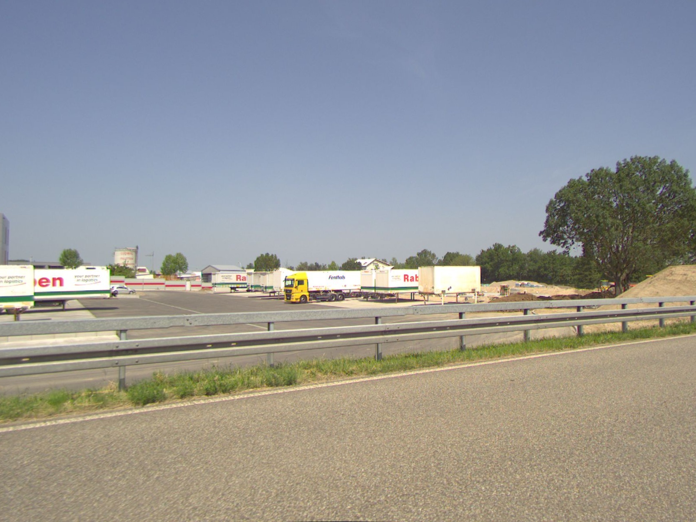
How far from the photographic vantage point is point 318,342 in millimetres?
6520

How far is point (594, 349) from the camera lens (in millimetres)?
8261

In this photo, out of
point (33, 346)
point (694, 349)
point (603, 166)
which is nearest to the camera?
point (694, 349)

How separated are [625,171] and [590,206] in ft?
13.7

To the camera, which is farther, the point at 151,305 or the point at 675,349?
the point at 151,305

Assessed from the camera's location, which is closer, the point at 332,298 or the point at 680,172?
the point at 680,172

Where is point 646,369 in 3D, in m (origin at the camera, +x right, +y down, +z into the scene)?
(4.54, 1.59, 6.56)

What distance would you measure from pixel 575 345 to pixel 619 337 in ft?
5.48

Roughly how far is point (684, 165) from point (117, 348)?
4317cm

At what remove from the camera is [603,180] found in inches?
1422

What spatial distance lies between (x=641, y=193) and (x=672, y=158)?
18.0 ft

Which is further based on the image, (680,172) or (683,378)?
(680,172)

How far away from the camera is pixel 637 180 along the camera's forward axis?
33918mm

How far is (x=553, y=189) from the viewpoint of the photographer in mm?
39230

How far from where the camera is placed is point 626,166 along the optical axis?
35598 millimetres

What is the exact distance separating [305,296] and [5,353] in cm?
3780

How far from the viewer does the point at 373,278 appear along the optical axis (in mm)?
55154

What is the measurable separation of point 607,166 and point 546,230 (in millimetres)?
6902

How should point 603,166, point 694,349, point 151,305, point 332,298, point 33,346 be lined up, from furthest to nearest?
point 332,298, point 151,305, point 603,166, point 33,346, point 694,349

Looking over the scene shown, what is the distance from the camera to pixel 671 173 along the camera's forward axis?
35.7 metres

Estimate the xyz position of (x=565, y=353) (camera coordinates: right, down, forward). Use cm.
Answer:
(391, 161, 775)

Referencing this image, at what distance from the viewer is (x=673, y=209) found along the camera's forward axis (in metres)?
33.6

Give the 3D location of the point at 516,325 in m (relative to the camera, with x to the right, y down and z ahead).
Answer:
(3.53, 1.30, 8.98)
